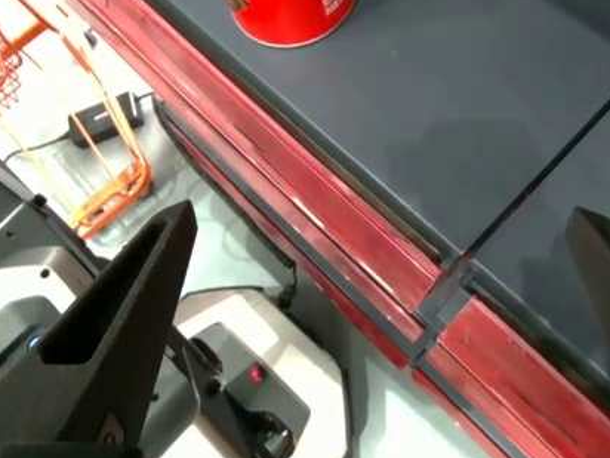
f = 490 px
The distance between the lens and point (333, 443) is 41 inches.
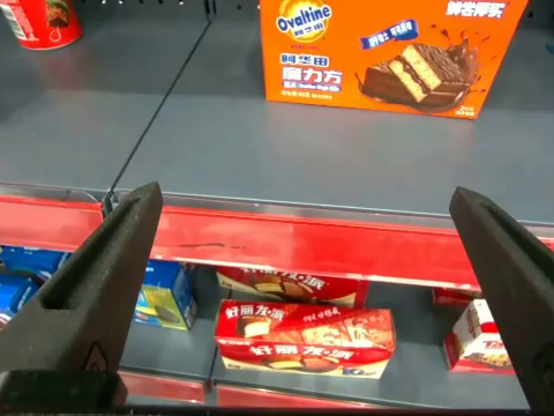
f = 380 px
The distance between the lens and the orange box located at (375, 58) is 11 inches.
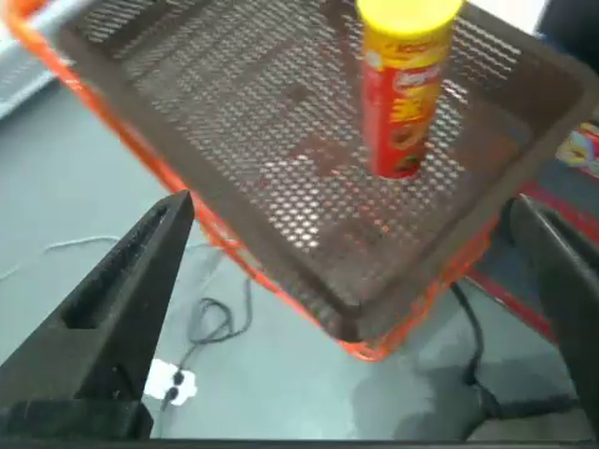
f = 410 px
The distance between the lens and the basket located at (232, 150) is 19 inches.
